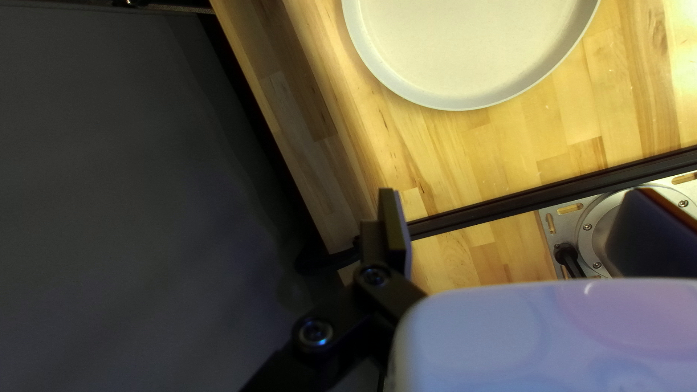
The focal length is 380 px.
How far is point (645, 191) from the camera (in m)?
0.135
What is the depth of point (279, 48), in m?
0.457
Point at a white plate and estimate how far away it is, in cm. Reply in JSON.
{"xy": [458, 53], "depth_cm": 41.7}
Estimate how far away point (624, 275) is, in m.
0.143
